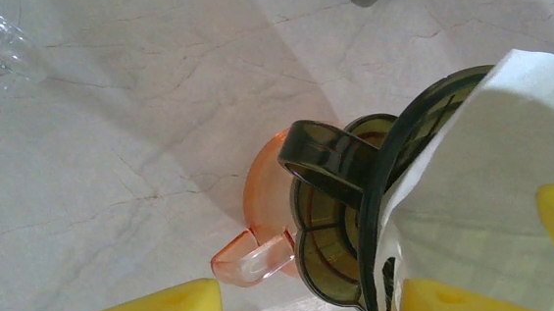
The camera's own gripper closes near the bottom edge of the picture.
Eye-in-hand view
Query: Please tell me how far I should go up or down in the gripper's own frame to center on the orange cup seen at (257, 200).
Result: 6.4 centimetres down
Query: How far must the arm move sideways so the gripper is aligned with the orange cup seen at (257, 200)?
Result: 3.3 centimetres to the left
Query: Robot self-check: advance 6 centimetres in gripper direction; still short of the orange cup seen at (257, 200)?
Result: Yes
